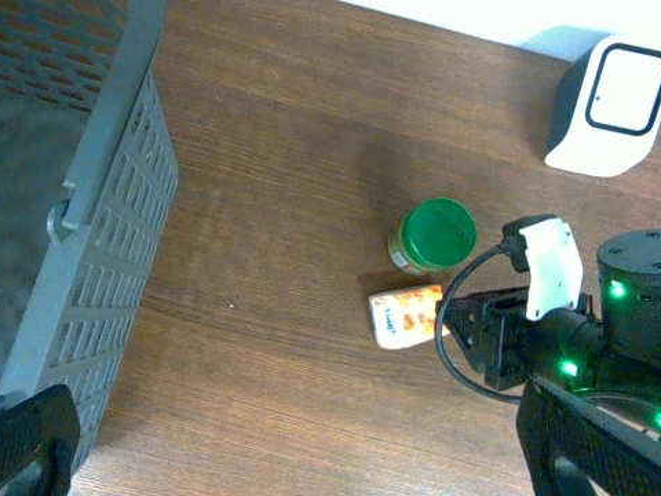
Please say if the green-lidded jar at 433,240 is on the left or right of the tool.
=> Right.
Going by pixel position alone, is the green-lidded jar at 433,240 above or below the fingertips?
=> Above.
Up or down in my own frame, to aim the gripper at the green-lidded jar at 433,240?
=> Down.
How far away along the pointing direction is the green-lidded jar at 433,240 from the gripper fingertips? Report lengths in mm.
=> 311 mm.
